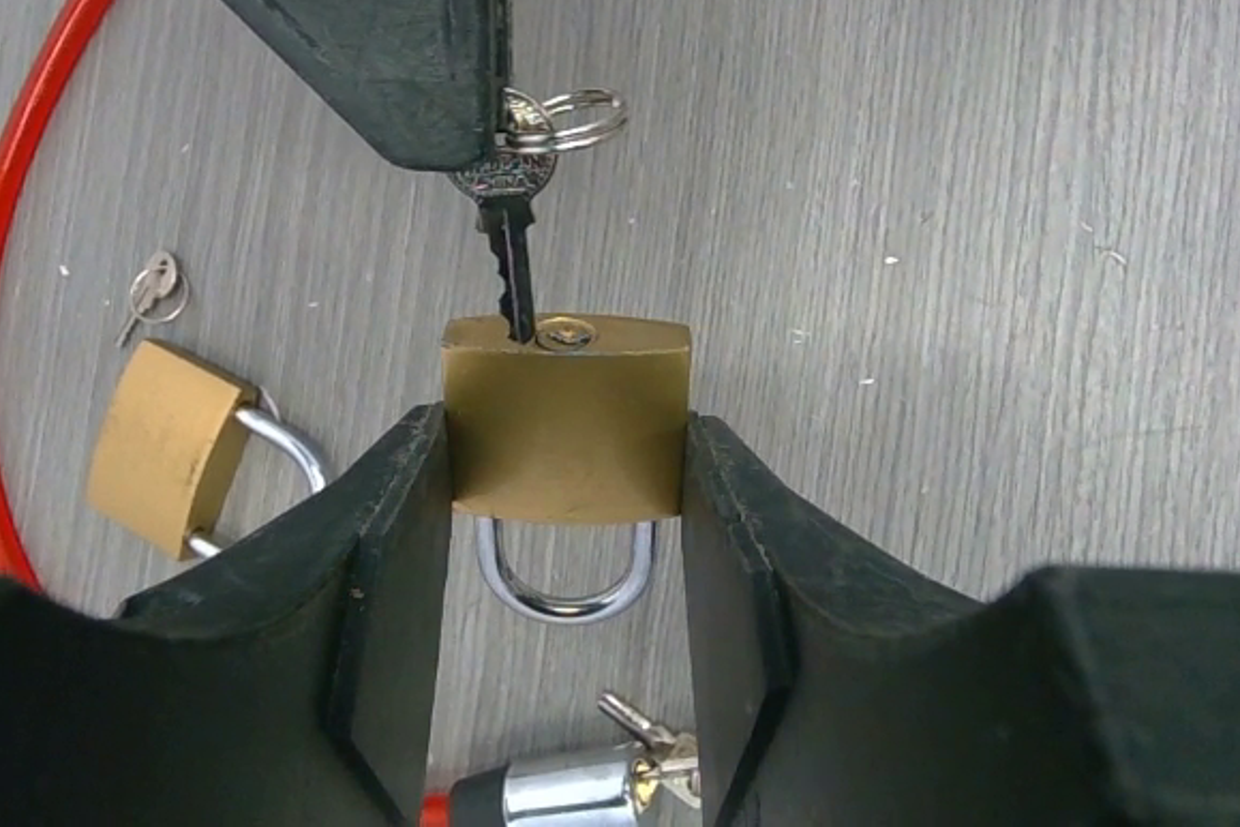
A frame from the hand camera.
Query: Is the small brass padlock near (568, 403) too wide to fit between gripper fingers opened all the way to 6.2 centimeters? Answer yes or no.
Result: No
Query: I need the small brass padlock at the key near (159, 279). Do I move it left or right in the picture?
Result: Left
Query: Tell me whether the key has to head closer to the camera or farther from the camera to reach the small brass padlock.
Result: Closer
